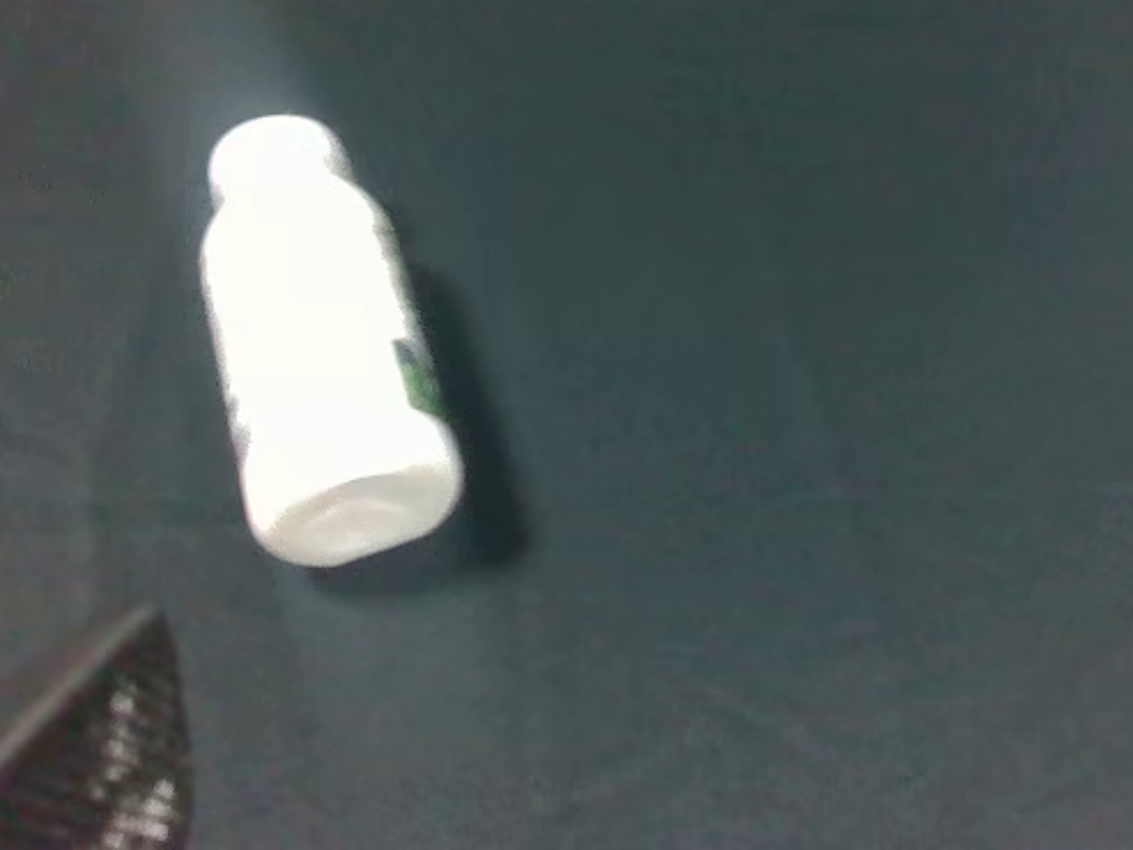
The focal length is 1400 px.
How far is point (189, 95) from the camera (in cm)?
54.1
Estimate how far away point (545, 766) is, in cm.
36.7
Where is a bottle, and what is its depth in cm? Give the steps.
Pixel: (318, 380)
Edge pixels: (219, 365), (415, 308)
Apparent size = sqrt((415 - 219)^2 + (365 - 308)^2) = 204 px
Actual size ≈ 5.9 cm
Depth = focal length * actual size / apparent size = 1400 * 5.9 / 204 = 40.5 cm
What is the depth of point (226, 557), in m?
0.408
